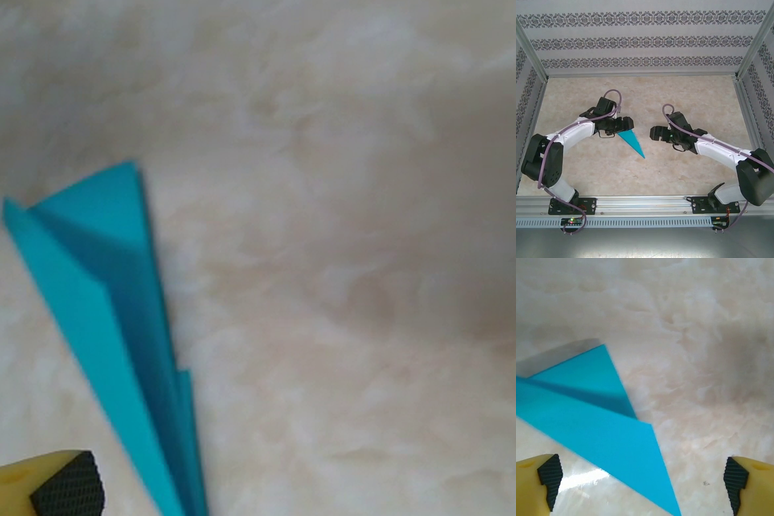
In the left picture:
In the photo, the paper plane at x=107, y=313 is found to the left of the gripper.
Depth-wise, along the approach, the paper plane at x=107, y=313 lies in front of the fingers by 12.7 centimetres.
